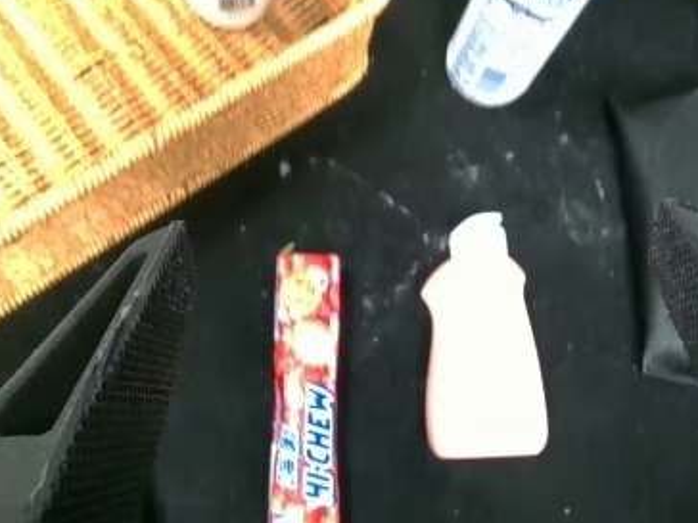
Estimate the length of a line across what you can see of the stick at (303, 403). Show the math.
Real size ≈ 2.7 cm
Edges: (276, 403), (337, 403)
Apparent size = 337 - 276 = 61 px
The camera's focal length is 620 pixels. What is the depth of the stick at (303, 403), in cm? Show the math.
Distance = focal length · real size / apparent size = 620 · 2.7 / 61 = 27.4 cm
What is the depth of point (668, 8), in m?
0.402
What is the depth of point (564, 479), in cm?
29.8
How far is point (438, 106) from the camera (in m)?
0.351
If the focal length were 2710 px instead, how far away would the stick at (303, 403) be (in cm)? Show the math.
Distance = focal length · real size / apparent size = 2710 · 2.7 / 61 = 120.0 cm
